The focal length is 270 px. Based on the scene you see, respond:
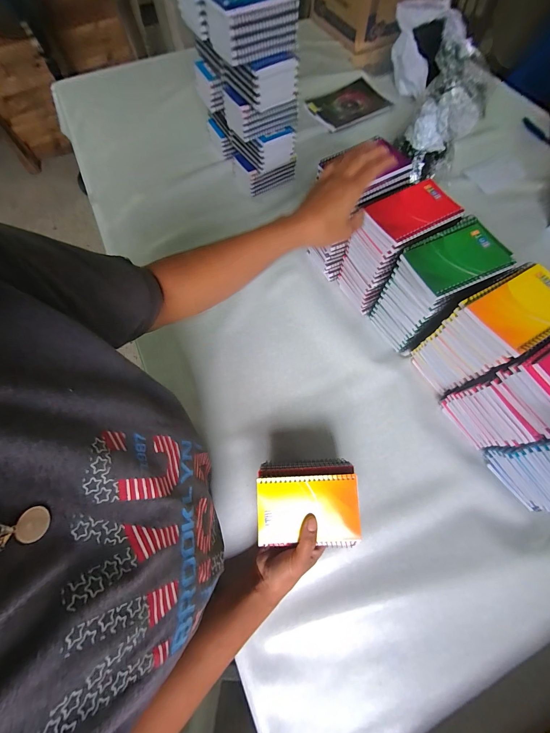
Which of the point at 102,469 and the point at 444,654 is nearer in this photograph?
the point at 102,469

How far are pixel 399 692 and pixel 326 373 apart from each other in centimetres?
43.1

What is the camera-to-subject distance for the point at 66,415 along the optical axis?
7.01 inches

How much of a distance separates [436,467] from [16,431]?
50.3 cm

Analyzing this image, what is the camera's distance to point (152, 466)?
0.752 feet

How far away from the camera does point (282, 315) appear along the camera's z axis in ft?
1.80

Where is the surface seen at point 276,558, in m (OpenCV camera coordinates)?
(0.003, 0.247, 0.351)

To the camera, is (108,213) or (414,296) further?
(108,213)

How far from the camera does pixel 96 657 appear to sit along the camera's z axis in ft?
0.53

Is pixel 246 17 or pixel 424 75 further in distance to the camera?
pixel 424 75

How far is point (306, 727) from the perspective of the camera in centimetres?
33.0

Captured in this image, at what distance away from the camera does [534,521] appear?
0.41 meters

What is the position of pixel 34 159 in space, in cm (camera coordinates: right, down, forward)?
(-170.4, -146.8, 193.2)

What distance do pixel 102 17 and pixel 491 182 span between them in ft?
7.17

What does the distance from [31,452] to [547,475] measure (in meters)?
0.53

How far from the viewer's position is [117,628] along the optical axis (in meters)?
0.17

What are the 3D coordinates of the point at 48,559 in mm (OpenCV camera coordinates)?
(-127, 108, 153)

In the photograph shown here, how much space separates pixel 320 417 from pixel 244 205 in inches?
20.50

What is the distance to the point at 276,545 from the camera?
349mm

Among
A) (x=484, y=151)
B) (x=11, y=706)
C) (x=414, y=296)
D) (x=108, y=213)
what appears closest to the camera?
(x=11, y=706)

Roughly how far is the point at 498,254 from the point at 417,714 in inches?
23.43

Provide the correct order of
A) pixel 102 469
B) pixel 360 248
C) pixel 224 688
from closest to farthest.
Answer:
pixel 102 469 → pixel 360 248 → pixel 224 688

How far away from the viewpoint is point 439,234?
0.39 meters
